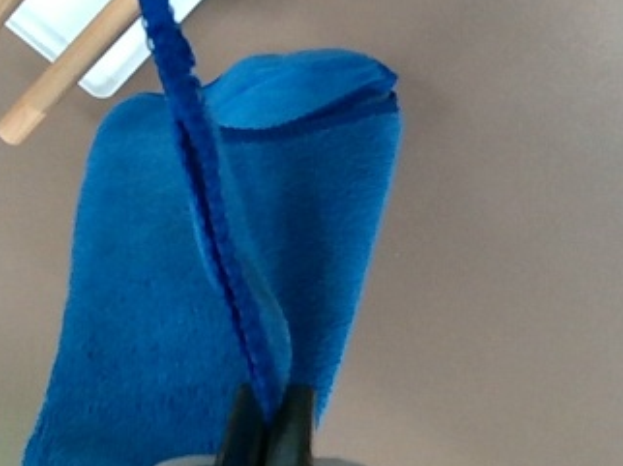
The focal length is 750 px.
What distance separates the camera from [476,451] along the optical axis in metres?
0.652

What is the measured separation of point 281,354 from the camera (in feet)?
0.516

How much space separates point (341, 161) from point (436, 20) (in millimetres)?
281

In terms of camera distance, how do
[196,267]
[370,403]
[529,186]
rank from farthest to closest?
[370,403]
[529,186]
[196,267]

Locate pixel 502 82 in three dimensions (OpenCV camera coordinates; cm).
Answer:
(12.0, -9.6, 46.7)

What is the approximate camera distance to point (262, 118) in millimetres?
206

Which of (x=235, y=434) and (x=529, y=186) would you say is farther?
(x=529, y=186)

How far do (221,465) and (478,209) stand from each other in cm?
41.5

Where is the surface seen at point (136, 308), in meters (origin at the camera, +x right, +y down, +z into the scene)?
(-0.044, 0.019, 0.190)

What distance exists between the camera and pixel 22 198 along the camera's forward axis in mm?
511

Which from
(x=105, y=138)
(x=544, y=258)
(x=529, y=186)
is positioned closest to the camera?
(x=105, y=138)

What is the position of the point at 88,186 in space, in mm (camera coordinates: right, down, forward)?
(-63, -13, 213)

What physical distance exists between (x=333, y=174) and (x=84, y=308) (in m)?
0.072

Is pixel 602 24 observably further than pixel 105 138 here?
Yes

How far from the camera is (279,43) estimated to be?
0.452 m

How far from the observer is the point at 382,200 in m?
0.193

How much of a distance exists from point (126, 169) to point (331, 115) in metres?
0.060

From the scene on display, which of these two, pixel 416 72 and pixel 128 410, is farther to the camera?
pixel 416 72

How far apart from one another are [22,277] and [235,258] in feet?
1.440

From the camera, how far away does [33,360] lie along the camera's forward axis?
0.591 metres

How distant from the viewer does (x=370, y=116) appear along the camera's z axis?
0.202 m

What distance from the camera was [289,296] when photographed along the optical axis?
17.6 cm

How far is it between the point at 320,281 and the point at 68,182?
14.54 inches
